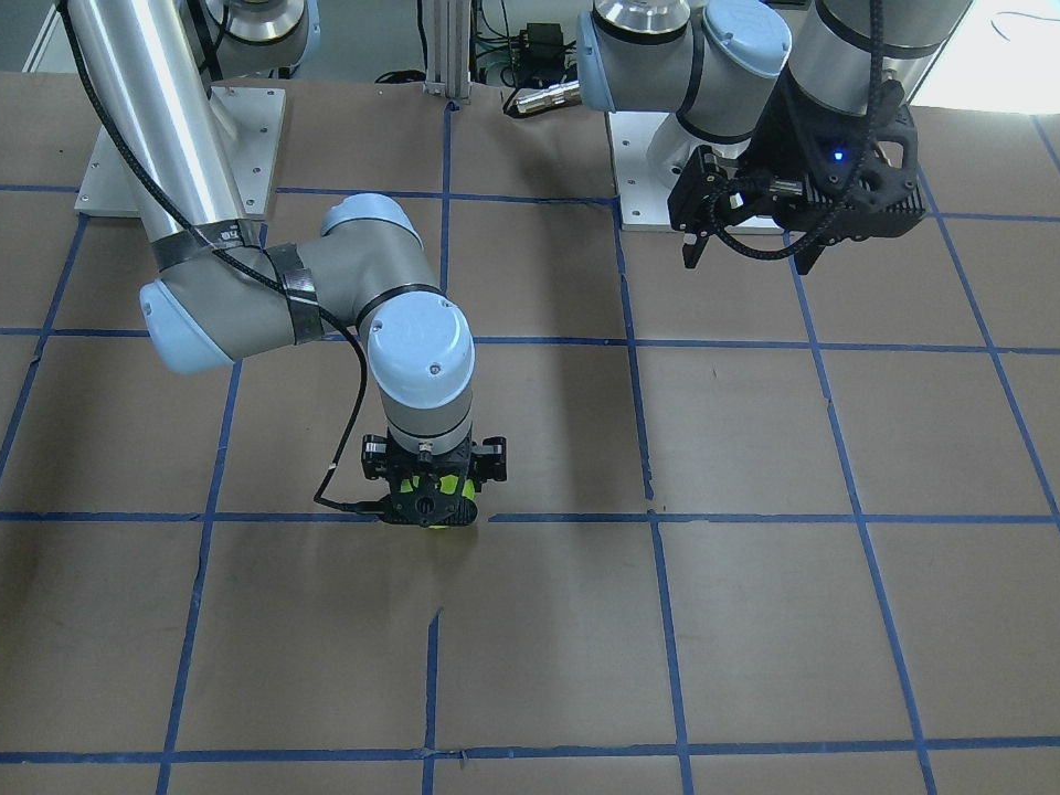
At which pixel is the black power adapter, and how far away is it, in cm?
(544, 40), 221.8 cm
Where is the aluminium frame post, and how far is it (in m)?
(449, 21), 1.087 m
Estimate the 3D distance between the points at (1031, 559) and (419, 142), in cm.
95.5
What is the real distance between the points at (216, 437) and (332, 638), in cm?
27.8
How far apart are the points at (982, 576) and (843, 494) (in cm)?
16.7
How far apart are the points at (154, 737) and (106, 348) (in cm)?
46.6
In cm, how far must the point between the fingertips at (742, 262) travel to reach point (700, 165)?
11.8
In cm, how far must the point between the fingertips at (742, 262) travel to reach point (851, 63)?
20.7
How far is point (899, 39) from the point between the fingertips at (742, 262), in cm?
22.7
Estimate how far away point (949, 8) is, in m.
0.394
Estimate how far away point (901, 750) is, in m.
0.754
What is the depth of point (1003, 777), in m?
0.746
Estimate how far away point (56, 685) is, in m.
0.748
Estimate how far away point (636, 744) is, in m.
0.746
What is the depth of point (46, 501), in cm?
83.6
